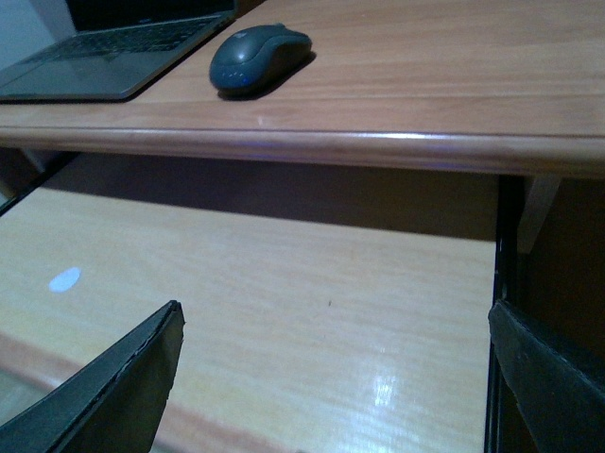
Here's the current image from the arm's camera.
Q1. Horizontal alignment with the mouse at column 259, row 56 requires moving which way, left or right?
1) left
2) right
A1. 1

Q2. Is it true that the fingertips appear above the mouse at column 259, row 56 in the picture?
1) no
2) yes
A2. 1

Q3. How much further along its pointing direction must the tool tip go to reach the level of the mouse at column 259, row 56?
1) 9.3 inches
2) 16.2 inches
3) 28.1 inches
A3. 1

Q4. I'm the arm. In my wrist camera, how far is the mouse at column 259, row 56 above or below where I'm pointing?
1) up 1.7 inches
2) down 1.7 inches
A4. 1

